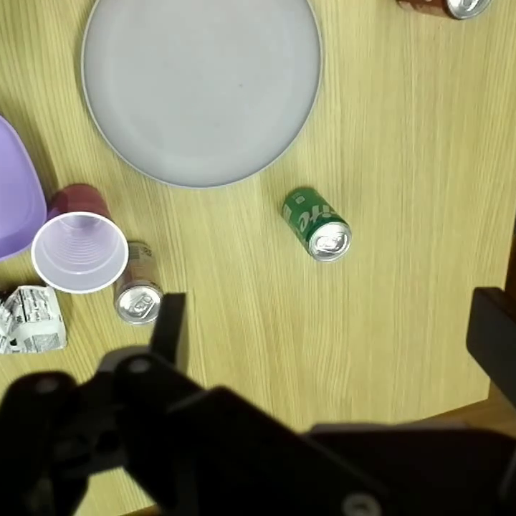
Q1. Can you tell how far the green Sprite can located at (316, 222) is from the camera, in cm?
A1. About 60.2 cm.

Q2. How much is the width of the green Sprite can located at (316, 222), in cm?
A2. About 5.5 cm.

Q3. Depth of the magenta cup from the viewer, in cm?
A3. About 59.0 cm.

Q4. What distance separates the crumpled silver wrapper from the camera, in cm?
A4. About 63.5 cm.

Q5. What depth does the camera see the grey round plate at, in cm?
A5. About 58.6 cm.

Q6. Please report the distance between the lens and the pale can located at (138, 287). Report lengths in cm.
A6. About 57.2 cm.

